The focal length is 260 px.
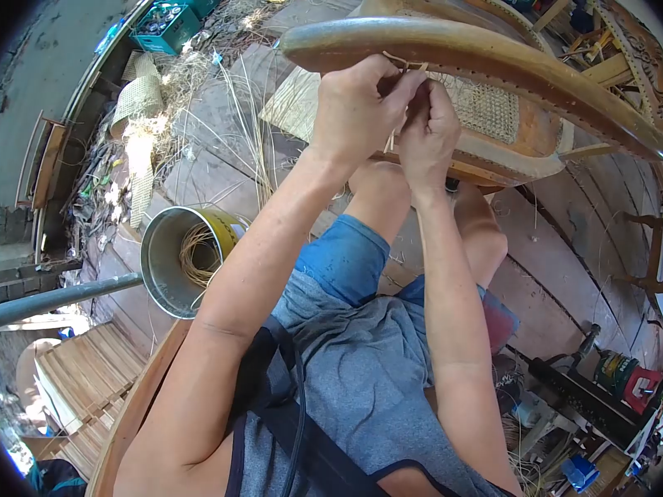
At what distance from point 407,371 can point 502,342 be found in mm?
804

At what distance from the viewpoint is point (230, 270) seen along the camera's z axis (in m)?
0.24

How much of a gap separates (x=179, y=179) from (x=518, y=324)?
5.093 feet

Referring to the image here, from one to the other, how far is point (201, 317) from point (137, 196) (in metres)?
1.35

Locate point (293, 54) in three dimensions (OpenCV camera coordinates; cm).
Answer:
(-3.7, -18.0, 18.4)

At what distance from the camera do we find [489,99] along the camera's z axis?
1.386ft

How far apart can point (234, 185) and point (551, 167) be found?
0.94m

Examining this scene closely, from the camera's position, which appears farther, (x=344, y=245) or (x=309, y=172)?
(x=344, y=245)

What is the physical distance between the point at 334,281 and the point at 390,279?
51.3 centimetres

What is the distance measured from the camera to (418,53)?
170 mm

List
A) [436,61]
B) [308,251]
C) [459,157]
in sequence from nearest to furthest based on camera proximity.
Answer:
[436,61], [459,157], [308,251]

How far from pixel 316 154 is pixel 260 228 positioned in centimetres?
8.9

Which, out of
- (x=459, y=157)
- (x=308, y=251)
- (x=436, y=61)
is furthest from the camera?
(x=308, y=251)

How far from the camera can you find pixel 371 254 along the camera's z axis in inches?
16.22

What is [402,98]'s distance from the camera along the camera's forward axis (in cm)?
19.6

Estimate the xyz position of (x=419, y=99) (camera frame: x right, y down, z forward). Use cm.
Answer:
(8.9, -15.5, 22.1)

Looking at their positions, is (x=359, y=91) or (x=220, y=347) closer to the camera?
(x=359, y=91)

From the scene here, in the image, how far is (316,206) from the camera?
0.23 metres

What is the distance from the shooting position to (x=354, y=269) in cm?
41.1

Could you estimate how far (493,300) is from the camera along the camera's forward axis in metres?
0.84

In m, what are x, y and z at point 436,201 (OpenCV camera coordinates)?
(0.111, -0.051, 0.252)

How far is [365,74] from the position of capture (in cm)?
16.9
